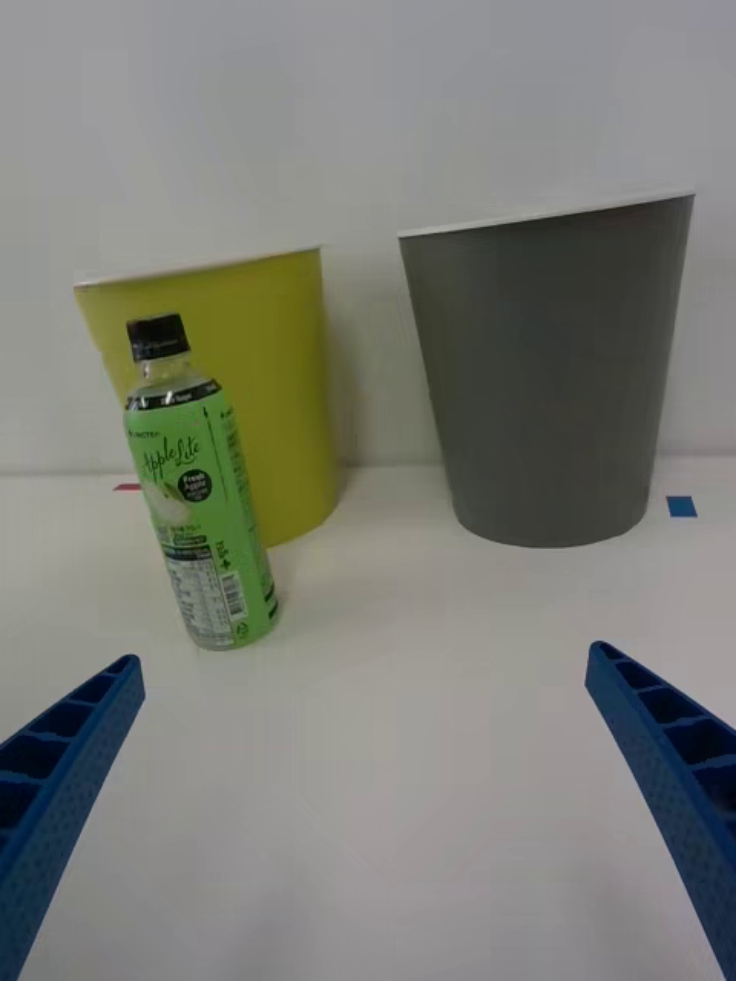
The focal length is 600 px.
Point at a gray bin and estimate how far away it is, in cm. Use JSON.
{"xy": [552, 376], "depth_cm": 38.9}
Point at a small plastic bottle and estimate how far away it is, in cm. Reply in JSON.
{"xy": [200, 518], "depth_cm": 34.5}
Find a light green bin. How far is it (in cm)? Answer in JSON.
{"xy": [255, 391], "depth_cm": 45.2}
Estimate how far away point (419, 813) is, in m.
0.261
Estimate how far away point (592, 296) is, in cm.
36.3
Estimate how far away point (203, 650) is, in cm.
39.1
